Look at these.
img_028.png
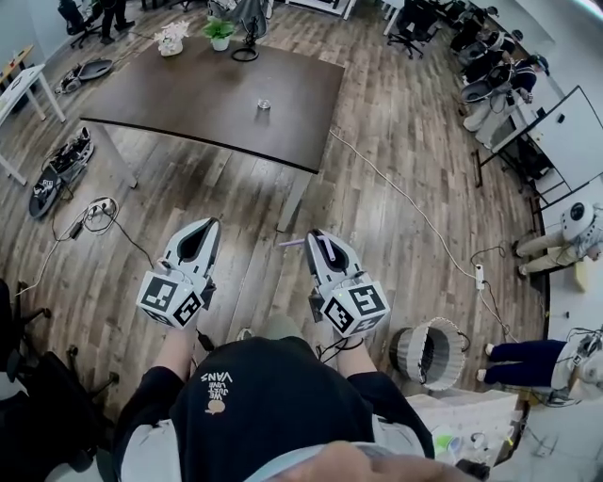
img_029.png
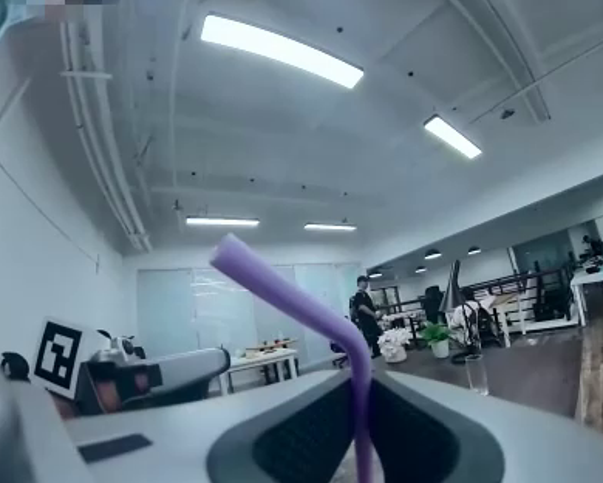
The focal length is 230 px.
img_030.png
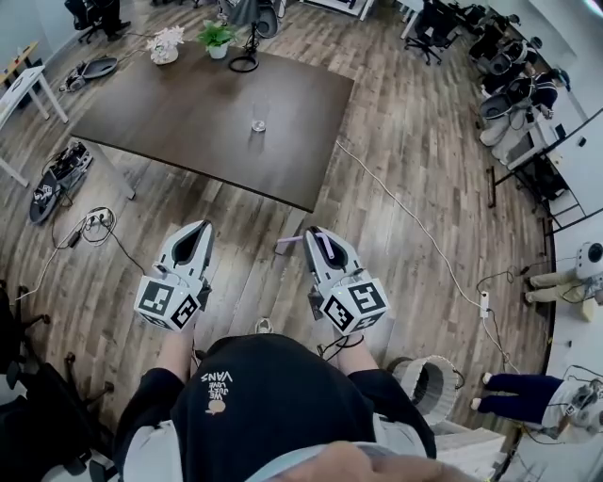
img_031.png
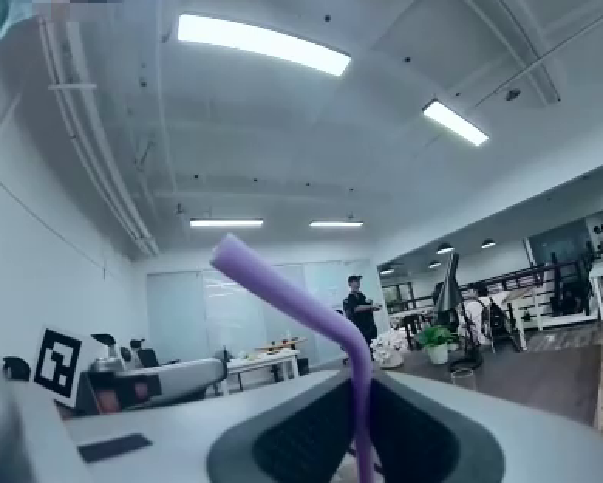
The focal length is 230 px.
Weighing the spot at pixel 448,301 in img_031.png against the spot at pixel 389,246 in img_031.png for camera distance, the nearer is the spot at pixel 448,301 in img_031.png.
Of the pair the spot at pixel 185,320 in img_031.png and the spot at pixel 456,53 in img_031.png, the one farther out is the spot at pixel 185,320 in img_031.png.
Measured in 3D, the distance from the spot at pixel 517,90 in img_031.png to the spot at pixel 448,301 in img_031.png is 2.48 meters.
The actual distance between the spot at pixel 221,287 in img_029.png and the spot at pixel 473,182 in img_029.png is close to 5.48 meters.
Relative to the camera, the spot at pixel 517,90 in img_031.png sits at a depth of 1.52 meters.
